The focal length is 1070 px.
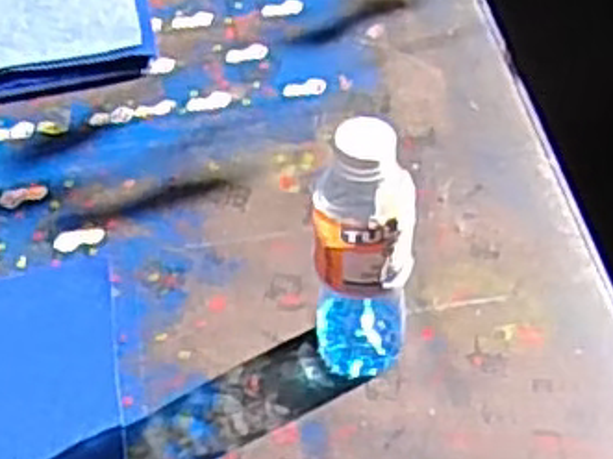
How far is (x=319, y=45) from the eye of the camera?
0.927 meters

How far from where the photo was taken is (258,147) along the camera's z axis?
84.0cm

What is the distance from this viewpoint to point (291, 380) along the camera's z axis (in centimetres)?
69.3

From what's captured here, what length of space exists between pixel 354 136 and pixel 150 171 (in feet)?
0.992

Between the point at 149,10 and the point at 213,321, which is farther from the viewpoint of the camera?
the point at 149,10

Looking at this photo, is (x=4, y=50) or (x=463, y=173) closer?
(x=463, y=173)

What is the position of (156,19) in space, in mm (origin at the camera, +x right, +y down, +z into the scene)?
(-128, -179, 944)

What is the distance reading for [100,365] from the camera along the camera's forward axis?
2.320 feet

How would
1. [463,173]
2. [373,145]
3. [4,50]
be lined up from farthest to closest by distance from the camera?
[4,50] → [463,173] → [373,145]

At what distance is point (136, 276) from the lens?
756 millimetres

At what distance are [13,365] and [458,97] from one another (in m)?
0.409

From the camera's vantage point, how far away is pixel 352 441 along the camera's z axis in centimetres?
66.0

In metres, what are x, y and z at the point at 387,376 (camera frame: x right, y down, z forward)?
(0.053, 0.096, 0.691)

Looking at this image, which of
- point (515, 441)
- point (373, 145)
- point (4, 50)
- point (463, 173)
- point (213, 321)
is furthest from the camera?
point (4, 50)

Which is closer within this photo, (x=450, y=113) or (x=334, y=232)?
(x=334, y=232)

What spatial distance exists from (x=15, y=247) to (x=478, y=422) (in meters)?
0.358

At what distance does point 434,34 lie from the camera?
934 millimetres

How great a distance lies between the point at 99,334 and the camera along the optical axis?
0.725 m

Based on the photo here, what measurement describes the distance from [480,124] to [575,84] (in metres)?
1.387

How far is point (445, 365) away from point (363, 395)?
0.191 feet

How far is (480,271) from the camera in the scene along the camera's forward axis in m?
0.752

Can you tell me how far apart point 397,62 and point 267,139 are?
0.464ft

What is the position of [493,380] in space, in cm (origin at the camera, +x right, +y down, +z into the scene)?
(12.2, 9.8, 68.8)
